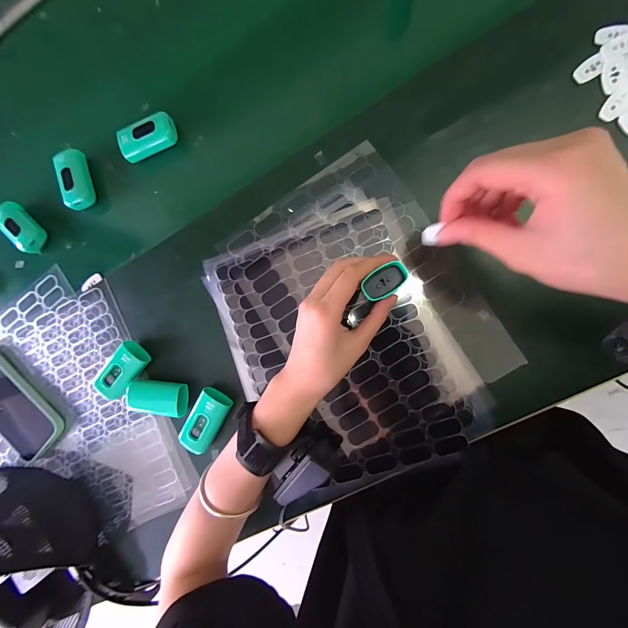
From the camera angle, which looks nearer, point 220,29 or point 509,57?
point 509,57

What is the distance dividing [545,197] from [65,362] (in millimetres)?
488

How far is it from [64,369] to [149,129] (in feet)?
1.004

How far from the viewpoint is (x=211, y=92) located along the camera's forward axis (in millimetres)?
437

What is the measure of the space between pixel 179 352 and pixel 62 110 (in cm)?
39.8

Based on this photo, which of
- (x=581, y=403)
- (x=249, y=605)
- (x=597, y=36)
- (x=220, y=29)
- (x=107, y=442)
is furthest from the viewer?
(x=581, y=403)

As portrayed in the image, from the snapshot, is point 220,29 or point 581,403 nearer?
point 220,29

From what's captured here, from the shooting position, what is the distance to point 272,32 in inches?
16.53

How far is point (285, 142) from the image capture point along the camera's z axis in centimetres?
51.1

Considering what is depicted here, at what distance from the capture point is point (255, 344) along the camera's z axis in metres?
0.312

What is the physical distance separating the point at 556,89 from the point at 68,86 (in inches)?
23.23

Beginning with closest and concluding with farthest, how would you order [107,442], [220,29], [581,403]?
[107,442]
[220,29]
[581,403]

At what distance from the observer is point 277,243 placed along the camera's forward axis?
0.305m

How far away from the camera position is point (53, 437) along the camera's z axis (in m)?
0.360

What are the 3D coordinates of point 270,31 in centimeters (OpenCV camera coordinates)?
(-6.3, -40.6, 41.9)

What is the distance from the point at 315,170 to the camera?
0.309 metres

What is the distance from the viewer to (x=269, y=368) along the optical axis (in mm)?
310

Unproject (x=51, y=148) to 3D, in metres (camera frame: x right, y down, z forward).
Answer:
(-0.386, -0.243, 0.428)

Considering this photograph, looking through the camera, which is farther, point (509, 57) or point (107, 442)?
point (107, 442)

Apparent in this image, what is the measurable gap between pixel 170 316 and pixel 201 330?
0.041 m

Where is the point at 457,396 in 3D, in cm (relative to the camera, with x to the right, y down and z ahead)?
(13.8, 7.9, 28.1)

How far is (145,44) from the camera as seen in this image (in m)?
0.371

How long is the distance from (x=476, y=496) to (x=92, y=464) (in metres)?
0.430
